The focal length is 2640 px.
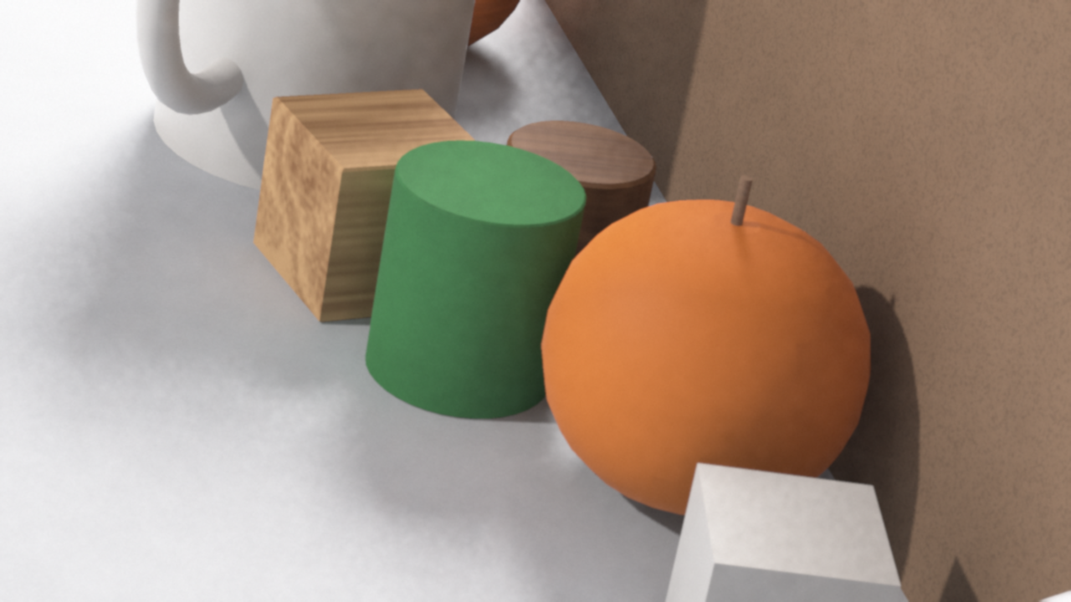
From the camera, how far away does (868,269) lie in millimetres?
560

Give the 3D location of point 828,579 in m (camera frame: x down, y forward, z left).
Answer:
(0.050, 0.473, -0.052)

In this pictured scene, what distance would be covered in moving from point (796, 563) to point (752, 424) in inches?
1.84

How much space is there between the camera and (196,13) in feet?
2.110

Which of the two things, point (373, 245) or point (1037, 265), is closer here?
point (1037, 265)

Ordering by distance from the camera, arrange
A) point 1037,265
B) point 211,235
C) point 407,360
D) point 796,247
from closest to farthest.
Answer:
1. point 1037,265
2. point 796,247
3. point 407,360
4. point 211,235

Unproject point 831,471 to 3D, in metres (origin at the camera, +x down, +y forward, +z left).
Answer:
(0.037, 0.575, -0.064)

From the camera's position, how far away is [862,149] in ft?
1.855

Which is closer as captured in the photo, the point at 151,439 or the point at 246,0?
the point at 151,439

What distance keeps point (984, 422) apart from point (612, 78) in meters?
0.253

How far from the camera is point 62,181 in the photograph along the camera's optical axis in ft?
2.091

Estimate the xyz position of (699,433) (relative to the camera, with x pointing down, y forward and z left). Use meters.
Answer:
(0.026, 0.515, -0.032)

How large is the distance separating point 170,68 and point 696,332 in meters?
0.163

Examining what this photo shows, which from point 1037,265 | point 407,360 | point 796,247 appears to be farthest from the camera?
point 407,360

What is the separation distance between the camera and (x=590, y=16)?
75.6 cm

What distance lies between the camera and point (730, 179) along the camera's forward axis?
2.104 ft

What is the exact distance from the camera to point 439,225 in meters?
0.550

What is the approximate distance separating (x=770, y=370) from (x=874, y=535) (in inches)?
1.69

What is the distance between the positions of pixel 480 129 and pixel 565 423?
187 millimetres

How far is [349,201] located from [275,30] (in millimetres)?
69

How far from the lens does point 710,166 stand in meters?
0.655

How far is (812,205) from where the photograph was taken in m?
0.591
